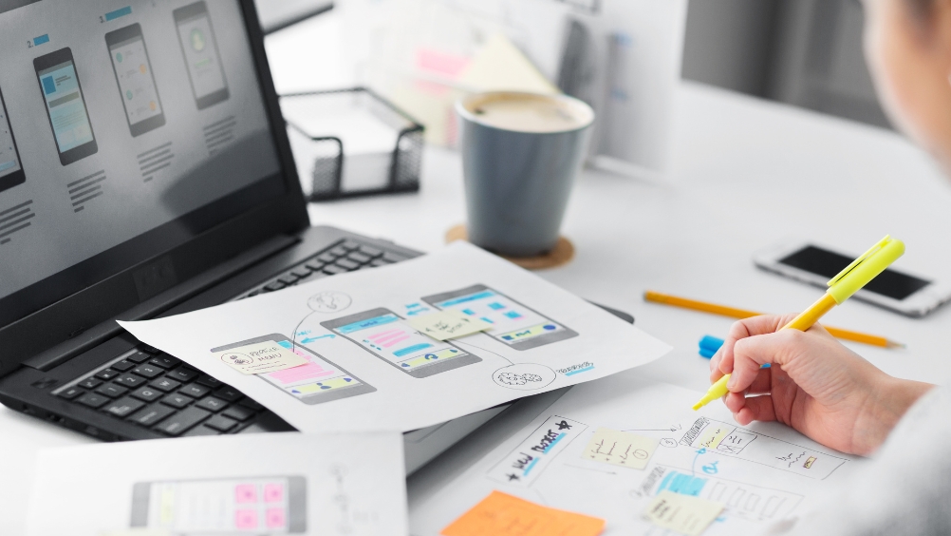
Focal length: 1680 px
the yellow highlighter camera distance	36.4 inches.
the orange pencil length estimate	6.5 inches.
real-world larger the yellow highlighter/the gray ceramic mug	The yellow highlighter.
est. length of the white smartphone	5.0 inches.
